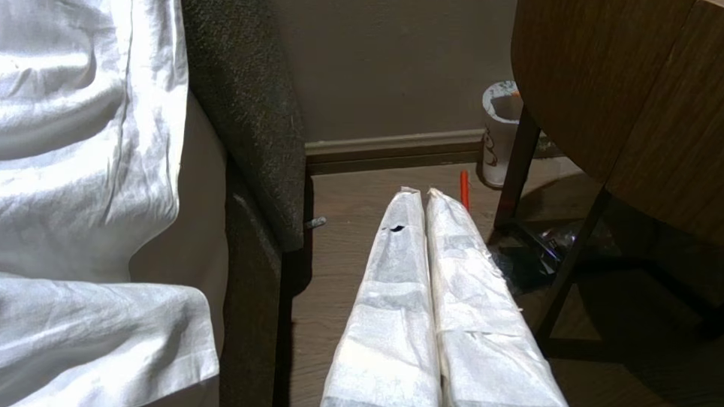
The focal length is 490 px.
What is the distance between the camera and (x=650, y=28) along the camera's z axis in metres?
0.271

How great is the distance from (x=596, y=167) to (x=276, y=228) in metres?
0.472

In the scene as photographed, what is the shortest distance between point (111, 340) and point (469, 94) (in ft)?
2.509

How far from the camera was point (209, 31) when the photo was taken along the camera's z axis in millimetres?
443

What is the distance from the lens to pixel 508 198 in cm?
79.8

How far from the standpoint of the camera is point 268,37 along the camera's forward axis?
0.682m

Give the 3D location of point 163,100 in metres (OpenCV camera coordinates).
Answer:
(-0.136, -0.070, 0.342)

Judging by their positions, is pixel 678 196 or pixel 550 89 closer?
pixel 678 196

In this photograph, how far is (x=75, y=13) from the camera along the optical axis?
0.304m

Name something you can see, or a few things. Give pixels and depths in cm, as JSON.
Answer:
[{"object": "bed", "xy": [31, 179], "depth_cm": 24.0}]

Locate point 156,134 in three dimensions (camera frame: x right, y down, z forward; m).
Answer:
(-0.137, -0.045, 0.332)

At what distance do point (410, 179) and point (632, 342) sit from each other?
50.5cm

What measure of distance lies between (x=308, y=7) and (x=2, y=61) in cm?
52.9

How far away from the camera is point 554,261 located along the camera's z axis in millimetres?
813

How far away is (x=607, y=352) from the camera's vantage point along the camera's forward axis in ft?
2.498

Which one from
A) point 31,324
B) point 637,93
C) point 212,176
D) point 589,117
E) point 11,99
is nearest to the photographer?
point 31,324

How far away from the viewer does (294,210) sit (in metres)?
0.740

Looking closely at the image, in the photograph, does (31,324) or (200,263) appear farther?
(200,263)
